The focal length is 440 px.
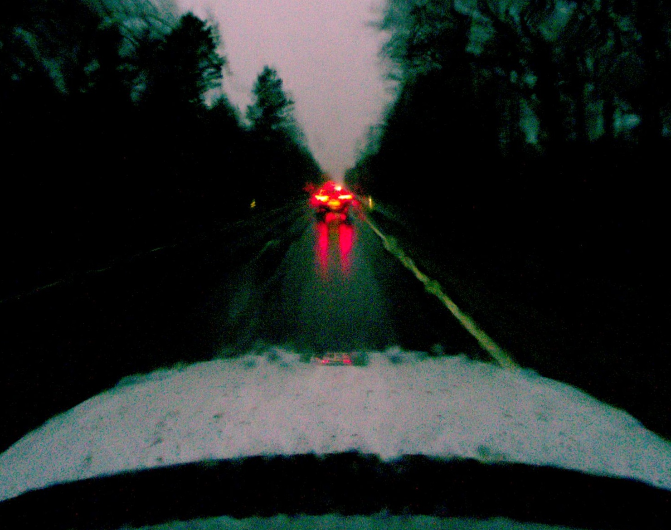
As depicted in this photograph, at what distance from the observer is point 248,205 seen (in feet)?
106

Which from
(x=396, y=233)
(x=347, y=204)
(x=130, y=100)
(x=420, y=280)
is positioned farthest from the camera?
(x=130, y=100)

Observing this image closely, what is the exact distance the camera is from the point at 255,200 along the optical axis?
1268 inches

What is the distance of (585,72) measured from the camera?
15733 millimetres

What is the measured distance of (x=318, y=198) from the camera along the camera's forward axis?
70.6 ft

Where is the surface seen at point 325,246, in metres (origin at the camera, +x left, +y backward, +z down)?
(0.49, -21.86, -0.89)

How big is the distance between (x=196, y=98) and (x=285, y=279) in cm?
1990

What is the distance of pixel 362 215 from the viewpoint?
851 inches

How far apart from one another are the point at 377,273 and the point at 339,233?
1387cm

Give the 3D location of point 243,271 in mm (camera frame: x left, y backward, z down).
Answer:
(1739, -8409, 114)

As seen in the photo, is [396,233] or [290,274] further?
[396,233]

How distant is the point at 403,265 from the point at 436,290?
2.41m

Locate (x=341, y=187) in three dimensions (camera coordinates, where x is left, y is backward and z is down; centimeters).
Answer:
(-30, -2134, -372)

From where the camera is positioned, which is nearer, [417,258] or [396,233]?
[417,258]

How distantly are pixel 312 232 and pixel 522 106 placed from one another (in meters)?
12.5

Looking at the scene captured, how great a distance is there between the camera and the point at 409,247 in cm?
1167

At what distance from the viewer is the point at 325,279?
24.4 ft

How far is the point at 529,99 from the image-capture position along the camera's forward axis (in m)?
21.1

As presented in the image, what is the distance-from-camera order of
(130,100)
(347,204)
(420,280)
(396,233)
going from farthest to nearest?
1. (130,100)
2. (347,204)
3. (396,233)
4. (420,280)

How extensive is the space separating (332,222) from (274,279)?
47.6ft

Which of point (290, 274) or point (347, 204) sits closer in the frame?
point (290, 274)

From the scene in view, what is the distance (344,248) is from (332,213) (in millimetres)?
1808

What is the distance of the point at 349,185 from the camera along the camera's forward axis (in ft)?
69.9
